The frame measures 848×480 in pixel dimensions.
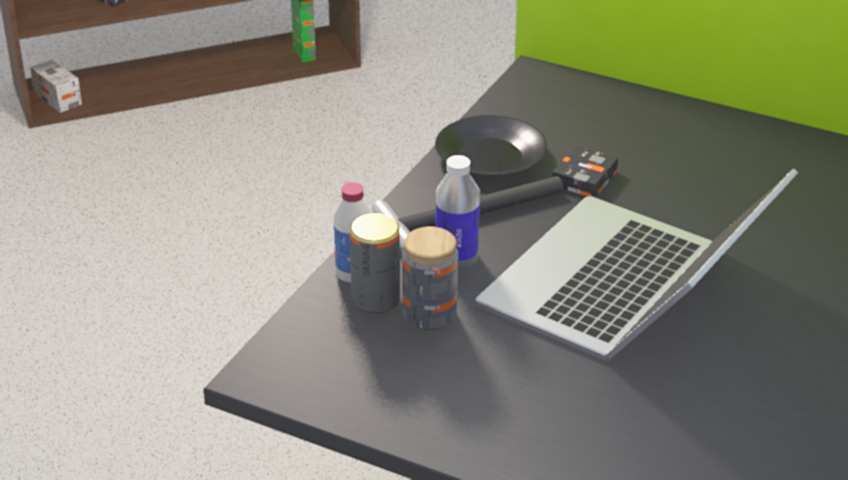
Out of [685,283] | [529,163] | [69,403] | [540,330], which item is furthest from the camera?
[69,403]

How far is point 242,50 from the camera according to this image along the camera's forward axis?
4.336 meters

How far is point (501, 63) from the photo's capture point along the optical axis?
4307mm

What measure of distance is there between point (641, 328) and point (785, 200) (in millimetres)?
481

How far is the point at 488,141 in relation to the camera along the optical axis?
8.146 ft

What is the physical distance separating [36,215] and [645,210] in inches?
72.63

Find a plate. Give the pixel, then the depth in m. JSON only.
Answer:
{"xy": [492, 144], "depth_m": 2.476}

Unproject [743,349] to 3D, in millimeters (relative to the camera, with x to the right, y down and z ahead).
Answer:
(415, 142, 2078)

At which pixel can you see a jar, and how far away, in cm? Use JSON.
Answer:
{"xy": [429, 278], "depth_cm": 205.2}

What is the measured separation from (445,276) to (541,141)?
0.466 m

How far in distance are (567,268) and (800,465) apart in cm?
45.2

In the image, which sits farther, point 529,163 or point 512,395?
point 529,163

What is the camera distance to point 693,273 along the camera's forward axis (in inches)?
77.58

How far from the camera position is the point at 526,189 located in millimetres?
2338

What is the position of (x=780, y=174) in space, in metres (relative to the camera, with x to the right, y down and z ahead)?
(0.538, -0.099, 2.416)

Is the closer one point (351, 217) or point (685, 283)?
point (685, 283)

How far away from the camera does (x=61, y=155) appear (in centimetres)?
392.8

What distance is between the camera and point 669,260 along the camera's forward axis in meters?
2.215

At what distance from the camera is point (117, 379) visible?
3244mm
